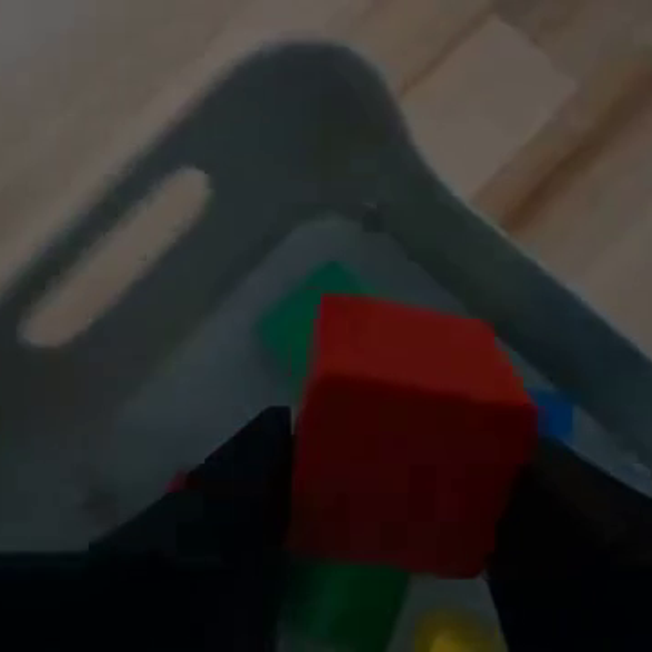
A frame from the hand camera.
(1) How wide do my fingers need to spread to hold the red cube at (x=410, y=435)? Roughly is fine.
Solution: 3 cm
